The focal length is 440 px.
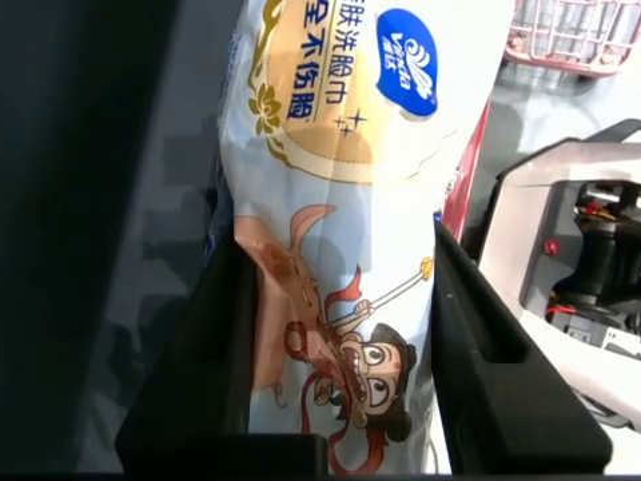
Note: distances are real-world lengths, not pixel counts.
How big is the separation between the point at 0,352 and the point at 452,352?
236 mm

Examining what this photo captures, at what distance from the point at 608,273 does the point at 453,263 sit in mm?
917

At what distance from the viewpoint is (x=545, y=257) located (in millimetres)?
872

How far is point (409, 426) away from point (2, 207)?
0.240m

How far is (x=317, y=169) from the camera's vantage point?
0.089m

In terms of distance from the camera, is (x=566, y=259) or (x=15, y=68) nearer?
(x=15, y=68)

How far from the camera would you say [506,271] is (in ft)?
3.010

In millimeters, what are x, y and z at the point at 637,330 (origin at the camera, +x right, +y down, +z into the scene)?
(616, 176, 874)

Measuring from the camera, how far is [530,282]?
0.882 metres

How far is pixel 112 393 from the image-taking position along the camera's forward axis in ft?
0.723

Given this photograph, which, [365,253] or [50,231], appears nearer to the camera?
[365,253]

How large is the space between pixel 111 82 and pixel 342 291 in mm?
208

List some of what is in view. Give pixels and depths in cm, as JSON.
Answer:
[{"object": "printed pack", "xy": [335, 254], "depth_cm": 8.7}]

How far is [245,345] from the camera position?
9.0 centimetres

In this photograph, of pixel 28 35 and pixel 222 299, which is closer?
pixel 222 299

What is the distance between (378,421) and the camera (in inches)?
3.47

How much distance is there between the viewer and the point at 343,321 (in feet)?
0.286

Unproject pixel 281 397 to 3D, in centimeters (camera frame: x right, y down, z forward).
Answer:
(-0.9, 3.4, 9.5)
